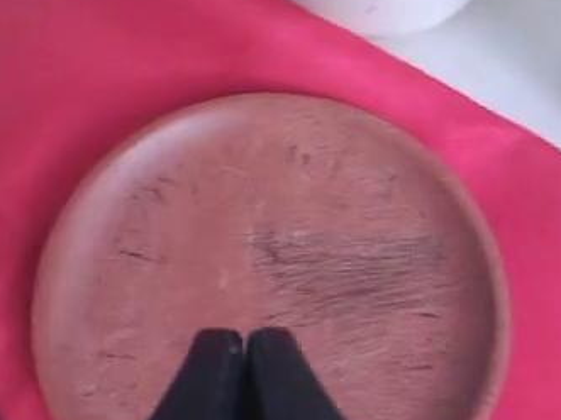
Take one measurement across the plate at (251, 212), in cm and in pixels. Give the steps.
Physical size ≈ 15.1 cm
Opposite edges: (39, 274), (506, 305)
Size in the image = √((506 - 39)² + (305 - 274)²) = 468 px
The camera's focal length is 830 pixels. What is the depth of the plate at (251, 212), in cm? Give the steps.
Depth = focal length × physical size / size in the image = 830 × 15.1 / 468 = 26.8 cm
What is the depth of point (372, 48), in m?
0.316
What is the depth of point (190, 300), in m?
0.277
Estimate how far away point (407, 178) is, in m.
0.286
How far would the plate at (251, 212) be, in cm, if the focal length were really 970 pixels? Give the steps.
Depth = focal length × physical size / size in the image = 970 × 15.1 / 468 = 31.3 cm
